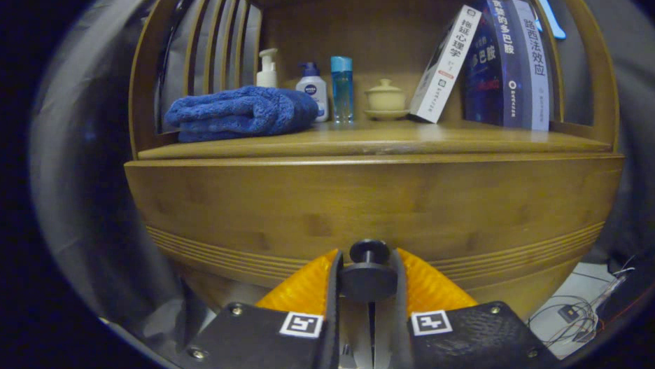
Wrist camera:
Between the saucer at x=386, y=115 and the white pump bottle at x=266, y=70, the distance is 265 mm.
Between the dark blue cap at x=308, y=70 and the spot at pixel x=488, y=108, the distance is 336 mm.
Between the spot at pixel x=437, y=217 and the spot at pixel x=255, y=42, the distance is 552 mm.
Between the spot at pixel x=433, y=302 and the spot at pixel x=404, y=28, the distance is 556 mm.
